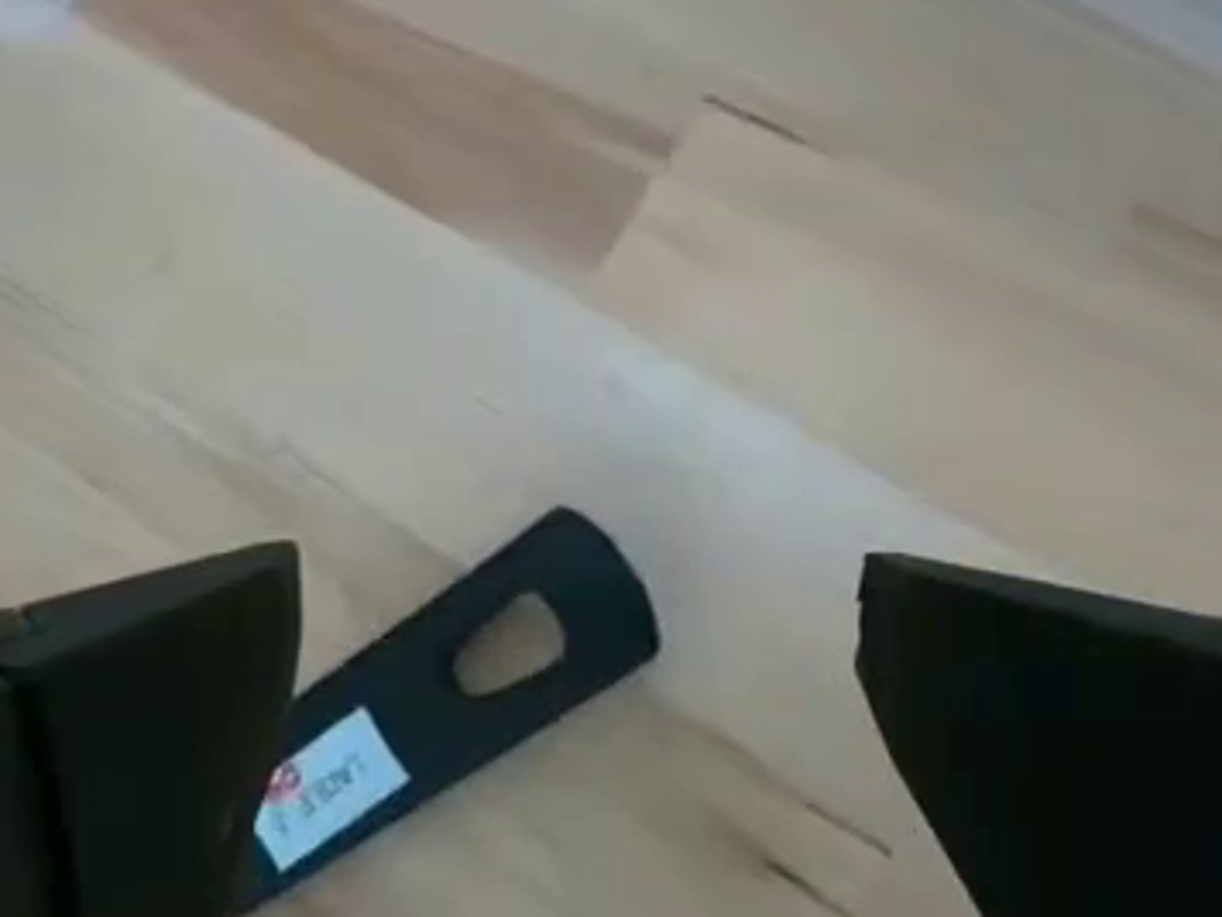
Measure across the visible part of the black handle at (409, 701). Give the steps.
Real size ≈ 2.3 cm
Endpoints: (371, 644), (460, 778)
Size in pixels = √((460 - 371)² + (778 - 644)²) = 161 px
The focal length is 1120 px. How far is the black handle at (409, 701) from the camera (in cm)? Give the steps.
Depth = focal length · real size / size in pixels = 1120 · 2.3 / 161 = 16.0 cm
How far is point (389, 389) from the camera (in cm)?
17.8
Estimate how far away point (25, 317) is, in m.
0.19
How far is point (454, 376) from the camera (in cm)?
17.7
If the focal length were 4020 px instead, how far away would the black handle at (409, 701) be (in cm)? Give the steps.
Depth = focal length · real size / size in pixels = 4020 · 2.3 / 161 = 57.4 cm
